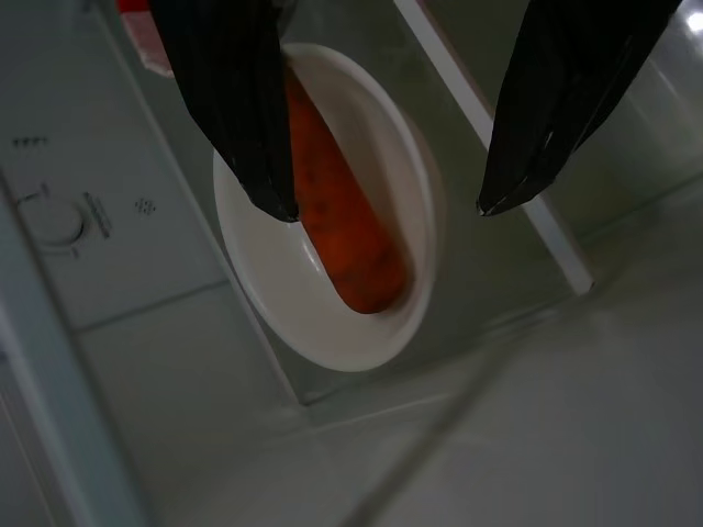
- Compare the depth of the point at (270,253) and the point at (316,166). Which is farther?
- The point at (270,253)
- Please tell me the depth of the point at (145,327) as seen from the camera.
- About 33.7 centimeters
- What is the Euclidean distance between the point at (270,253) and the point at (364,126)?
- About 10.2 centimeters
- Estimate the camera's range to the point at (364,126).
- About 19.4 centimeters
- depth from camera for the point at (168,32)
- About 6.3 centimeters
